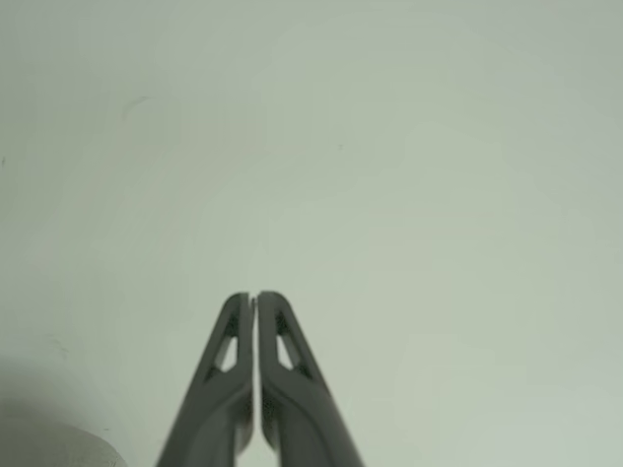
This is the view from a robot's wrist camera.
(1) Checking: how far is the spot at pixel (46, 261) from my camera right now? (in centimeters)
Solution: It's roughly 62.2 cm from the lens.
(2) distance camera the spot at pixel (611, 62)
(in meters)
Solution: Depth: 0.593 m.
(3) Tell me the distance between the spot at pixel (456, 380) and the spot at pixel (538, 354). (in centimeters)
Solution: It's about 12.8 cm.
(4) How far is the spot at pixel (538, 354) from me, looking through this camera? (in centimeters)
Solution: Maybe 78.2 cm.
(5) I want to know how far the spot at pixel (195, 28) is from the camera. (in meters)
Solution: About 0.521 m.
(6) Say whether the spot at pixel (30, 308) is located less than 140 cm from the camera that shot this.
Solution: yes
